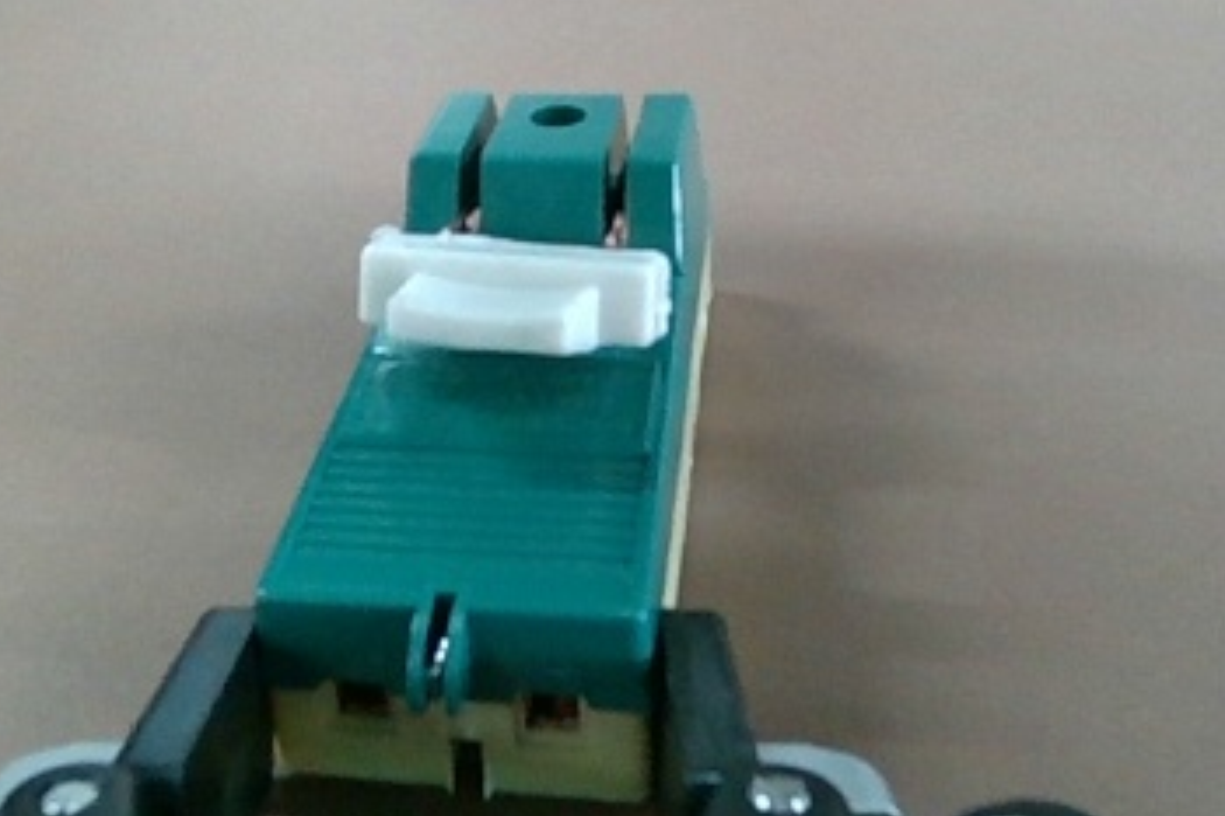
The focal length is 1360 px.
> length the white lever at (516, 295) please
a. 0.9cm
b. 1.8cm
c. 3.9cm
c.
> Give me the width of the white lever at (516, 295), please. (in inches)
0.6in
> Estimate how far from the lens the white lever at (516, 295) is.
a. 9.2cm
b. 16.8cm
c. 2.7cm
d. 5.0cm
b.
